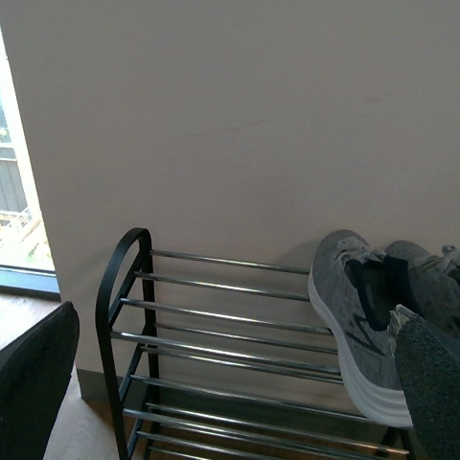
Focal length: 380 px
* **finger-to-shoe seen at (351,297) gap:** 32.0 centimetres
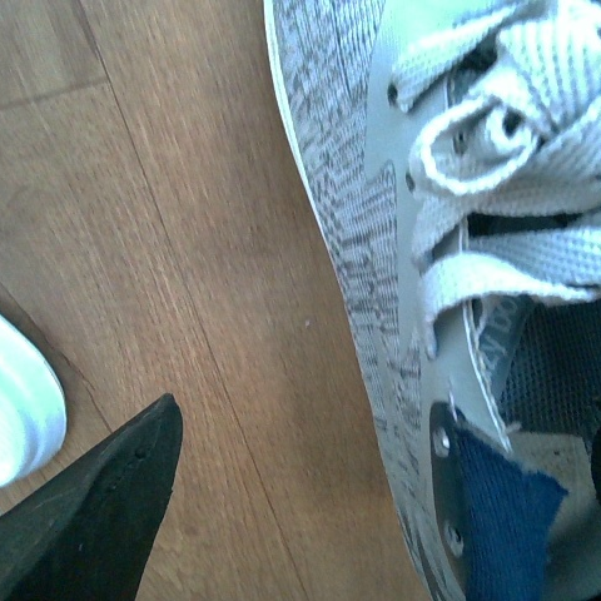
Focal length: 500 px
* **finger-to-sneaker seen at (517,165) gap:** 5.9 centimetres
